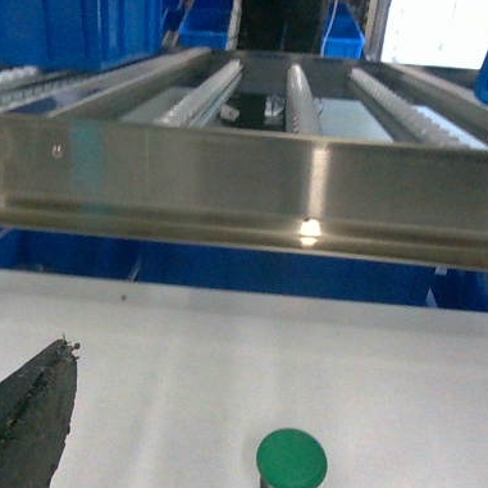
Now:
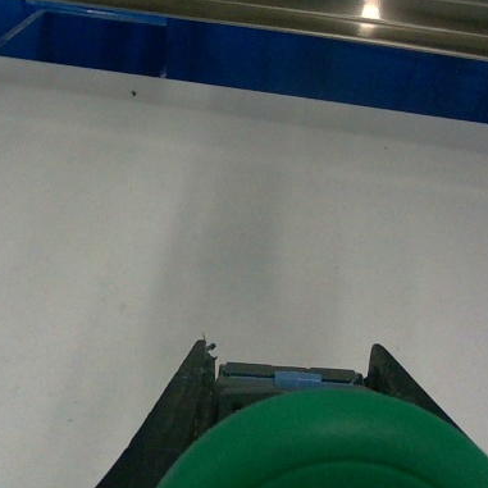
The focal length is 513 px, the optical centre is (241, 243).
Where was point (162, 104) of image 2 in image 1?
[148, 306]
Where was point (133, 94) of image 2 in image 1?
[123, 298]
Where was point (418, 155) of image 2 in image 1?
[366, 338]
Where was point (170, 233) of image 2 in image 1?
[163, 420]
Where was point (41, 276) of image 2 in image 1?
hidden
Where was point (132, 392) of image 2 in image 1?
out of view
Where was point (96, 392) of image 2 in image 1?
out of view
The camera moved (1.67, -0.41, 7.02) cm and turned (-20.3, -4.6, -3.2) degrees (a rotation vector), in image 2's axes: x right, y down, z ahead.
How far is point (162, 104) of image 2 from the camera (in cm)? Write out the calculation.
Match in image 1: (148, 306)
Lens distortion: small
Corrected for the turn = (148, 306) rotated by (20.3, 4.6, 3.2) degrees = (191, 118)
Parallax in x = 191 − 162 = 29 px
Pixels from centre = 191 − 241 = -50 px
Depth = (focal length × move right − pixels from centre × move ahead) ÷ parallax = (513 × 1.67 − (-50) × 7.02) ÷ 29 = (856.71 − (-351)) ÷ 29 = 1207.71 ÷ 29 = 41.6 cm
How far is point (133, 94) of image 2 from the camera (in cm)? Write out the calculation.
Match in image 1: (123, 298)
Lens distortion: small
Corrected for the turn = (123, 298) rotated by (20.3, 4.6, 3.2) degrees = (166, 108)
Parallax in x = 166 − 133 = 33 px
Pixels from centre = 166 − 241 = -75 px
Depth = (focal length × move right − pixels from centre × move ahead) ÷ parallax = (513 × 1.67 − (-75) × 7.02) ÷ 33 = (856.71 − (-526.5)) ÷ 33 = 1383.21 ÷ 33 = 41.9 cm
